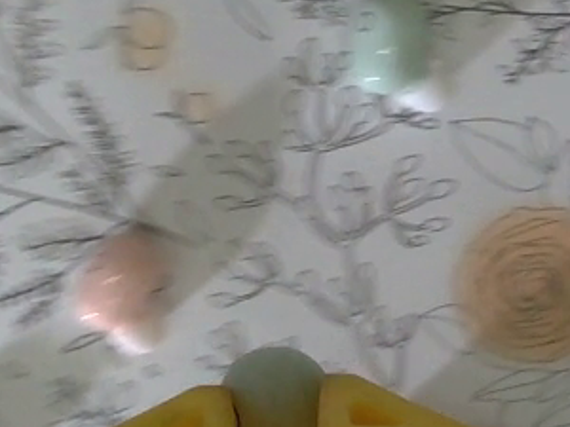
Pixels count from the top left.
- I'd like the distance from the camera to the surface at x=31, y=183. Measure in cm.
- 16.4cm.
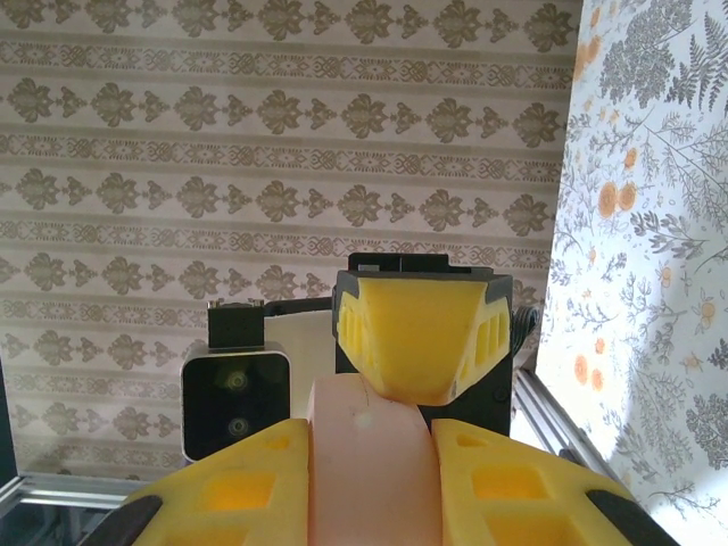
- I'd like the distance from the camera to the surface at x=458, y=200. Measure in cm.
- 72.5cm.
